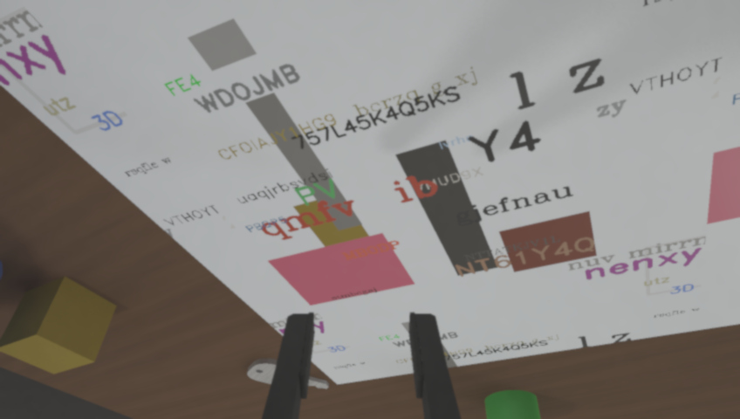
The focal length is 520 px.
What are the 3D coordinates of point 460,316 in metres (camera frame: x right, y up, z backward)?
(0.040, -0.048, -0.234)

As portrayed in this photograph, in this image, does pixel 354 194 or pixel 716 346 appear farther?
pixel 716 346

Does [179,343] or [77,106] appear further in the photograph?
[179,343]

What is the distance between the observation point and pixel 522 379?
283 millimetres

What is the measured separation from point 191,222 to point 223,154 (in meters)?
0.038

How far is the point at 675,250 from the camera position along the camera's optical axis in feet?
0.637

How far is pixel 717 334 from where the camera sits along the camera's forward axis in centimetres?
24.1

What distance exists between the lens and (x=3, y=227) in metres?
0.194

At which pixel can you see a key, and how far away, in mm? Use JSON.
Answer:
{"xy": [266, 372], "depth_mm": 277}

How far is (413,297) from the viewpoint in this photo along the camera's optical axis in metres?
0.223

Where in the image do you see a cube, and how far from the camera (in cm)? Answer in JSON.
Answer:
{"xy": [58, 326], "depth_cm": 20.8}

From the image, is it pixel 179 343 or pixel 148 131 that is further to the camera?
pixel 179 343

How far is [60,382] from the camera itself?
0.302 metres

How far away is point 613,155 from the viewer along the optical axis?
159 mm

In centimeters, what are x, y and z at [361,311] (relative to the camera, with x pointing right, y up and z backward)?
(-0.4, -4.5, -23.3)

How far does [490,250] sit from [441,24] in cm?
9.5

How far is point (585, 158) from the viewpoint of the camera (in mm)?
160

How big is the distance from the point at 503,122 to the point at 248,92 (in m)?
0.073

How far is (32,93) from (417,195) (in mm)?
117
